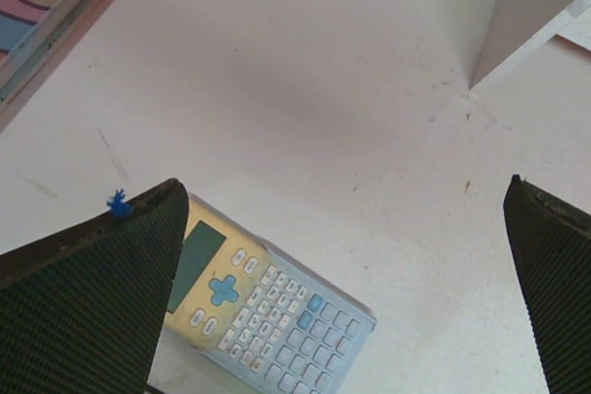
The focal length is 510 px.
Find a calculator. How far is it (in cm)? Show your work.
Position in the image: (248, 306)
Endpoints: (219, 364), (291, 257)
Size in pixels = sqrt((291 - 219)**2 + (364 - 257)**2) = 129 px
Real size ~ 8.2 cm
Distance from the camera = focal length * real size / size in pixels = 510 * 8.2 / 129 = 32.4 cm
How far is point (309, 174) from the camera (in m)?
0.399
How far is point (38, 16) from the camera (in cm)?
42.9
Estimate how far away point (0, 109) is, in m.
0.407
